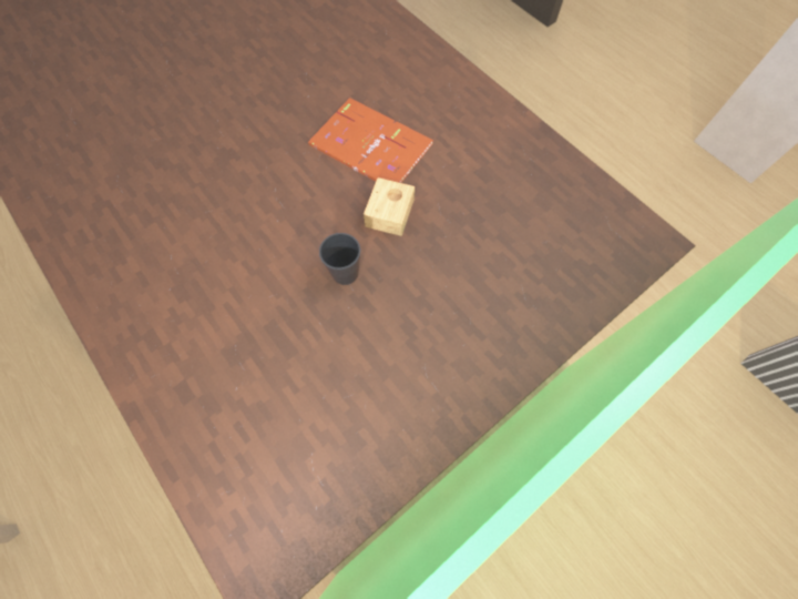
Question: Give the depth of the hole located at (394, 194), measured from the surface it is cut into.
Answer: 1.7 centimetres

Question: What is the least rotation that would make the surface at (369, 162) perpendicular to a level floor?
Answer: 90 deg

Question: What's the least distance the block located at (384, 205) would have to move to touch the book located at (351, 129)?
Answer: 0.9 centimetres

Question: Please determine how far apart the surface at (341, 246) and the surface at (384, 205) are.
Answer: 12.9 centimetres

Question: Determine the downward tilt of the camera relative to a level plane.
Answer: 67 deg

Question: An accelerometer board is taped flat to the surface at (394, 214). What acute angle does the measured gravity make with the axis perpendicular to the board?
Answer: 1 deg

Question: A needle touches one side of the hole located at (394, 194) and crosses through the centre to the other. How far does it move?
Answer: 3.3 centimetres

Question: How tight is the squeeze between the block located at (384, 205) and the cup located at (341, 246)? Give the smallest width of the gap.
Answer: 8.3 centimetres

